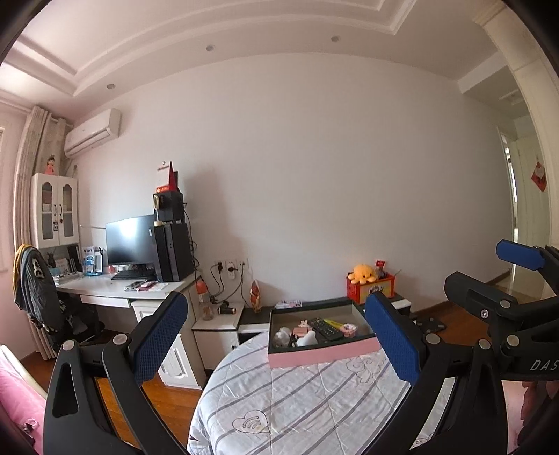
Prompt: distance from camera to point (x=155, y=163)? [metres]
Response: About 1.56 m.

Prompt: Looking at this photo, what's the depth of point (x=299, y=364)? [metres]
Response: About 0.44 m.

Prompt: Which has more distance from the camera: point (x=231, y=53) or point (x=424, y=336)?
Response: Point (x=231, y=53).

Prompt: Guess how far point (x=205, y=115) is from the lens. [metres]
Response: About 1.54 m.

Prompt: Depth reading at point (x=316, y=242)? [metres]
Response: About 1.57 m.

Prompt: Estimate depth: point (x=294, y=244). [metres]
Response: About 1.57 m.

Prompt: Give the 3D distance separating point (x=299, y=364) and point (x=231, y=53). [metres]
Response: About 2.20 m.

